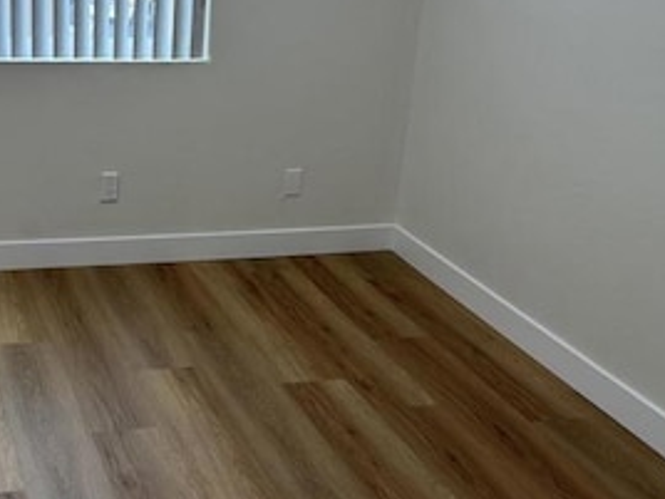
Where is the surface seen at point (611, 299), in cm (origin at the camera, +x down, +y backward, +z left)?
(16, -332, -85)

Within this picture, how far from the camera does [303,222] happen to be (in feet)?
14.7

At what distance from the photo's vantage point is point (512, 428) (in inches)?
125

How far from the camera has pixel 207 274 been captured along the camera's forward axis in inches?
164

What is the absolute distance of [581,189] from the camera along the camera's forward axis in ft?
11.3

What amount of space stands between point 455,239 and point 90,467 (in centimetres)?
199

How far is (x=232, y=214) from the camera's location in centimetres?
432

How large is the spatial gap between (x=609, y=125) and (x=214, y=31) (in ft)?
5.17

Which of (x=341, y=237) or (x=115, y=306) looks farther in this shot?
(x=341, y=237)

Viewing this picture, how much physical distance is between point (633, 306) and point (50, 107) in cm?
222

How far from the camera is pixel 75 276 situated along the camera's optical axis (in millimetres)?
3996

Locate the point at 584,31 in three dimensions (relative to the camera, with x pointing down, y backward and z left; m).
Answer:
(-0.70, -3.41, -0.79)

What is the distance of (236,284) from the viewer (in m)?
4.10

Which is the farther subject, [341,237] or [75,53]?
[341,237]

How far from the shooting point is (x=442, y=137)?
13.9 feet

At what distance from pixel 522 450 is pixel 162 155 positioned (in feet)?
6.22

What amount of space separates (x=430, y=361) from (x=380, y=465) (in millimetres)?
757

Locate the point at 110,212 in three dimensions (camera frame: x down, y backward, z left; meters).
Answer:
(-0.15, -4.10, 0.92)

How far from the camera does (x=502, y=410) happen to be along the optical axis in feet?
10.8

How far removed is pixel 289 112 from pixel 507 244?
1070 millimetres

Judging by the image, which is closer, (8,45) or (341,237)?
(8,45)
